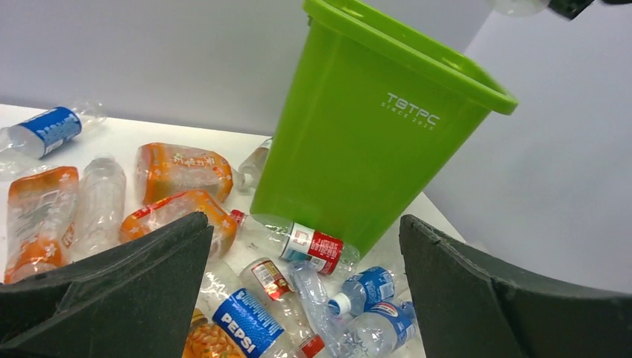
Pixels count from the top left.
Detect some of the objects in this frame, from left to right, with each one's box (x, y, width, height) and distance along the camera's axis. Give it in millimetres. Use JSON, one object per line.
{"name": "clear plastic bottle", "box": [0, 101, 107, 58], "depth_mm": 478}
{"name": "clear bottle with orange label", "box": [4, 166, 75, 117], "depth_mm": 405}
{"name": "clear plastic bottle", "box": [71, 155, 55, 105], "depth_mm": 402}
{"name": "clear bottle with orange label", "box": [119, 189, 118, 68], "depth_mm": 464}
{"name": "clear bottle with orange label", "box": [136, 142, 117, 62], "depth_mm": 509}
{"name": "clear plastic bottle", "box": [196, 260, 109, 98], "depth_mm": 401}
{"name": "clear plastic bottle", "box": [232, 210, 127, 67], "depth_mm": 525}
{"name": "clear plastic bottle", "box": [238, 138, 35, 49], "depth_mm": 656}
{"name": "clear plastic bottle", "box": [239, 257, 85, 101], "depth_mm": 449}
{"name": "green plastic bin", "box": [250, 0, 267, 256], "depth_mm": 425}
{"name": "clear plastic bottle", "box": [288, 261, 59, 96], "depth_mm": 494}
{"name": "clear plastic bottle", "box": [329, 260, 79, 56], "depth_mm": 493}
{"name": "clear plastic bottle", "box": [338, 299, 79, 59], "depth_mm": 389}

